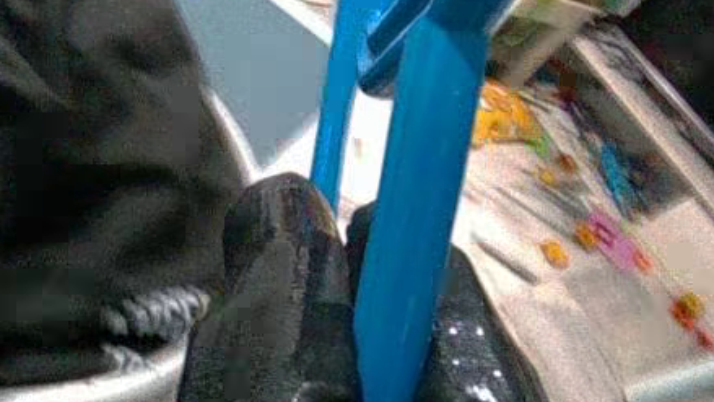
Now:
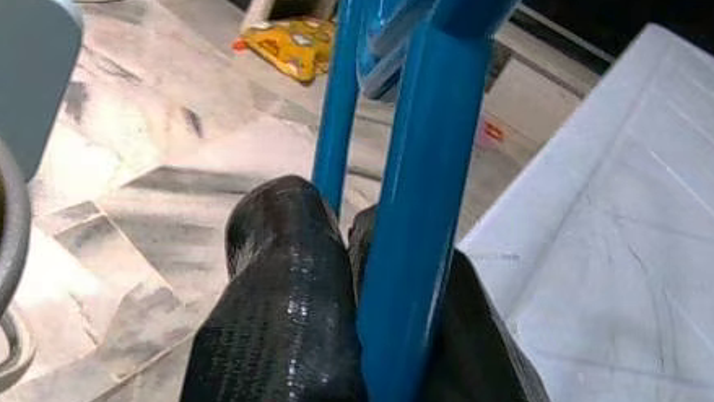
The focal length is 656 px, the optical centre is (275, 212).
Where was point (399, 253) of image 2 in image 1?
on the gripper
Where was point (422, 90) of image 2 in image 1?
on the gripper
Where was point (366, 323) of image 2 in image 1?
on the gripper
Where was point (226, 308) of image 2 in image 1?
on the gripper
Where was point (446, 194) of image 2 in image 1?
on the gripper
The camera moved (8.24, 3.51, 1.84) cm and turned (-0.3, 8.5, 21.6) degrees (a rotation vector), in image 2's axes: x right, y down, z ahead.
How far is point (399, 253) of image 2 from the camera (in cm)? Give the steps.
In image 1: it moves with the camera, so can't triangulate
Depth ≈ 6.1 cm
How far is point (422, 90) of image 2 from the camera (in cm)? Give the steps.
In image 1: it moves with the camera, so can't triangulate
Depth ≈ 6.1 cm
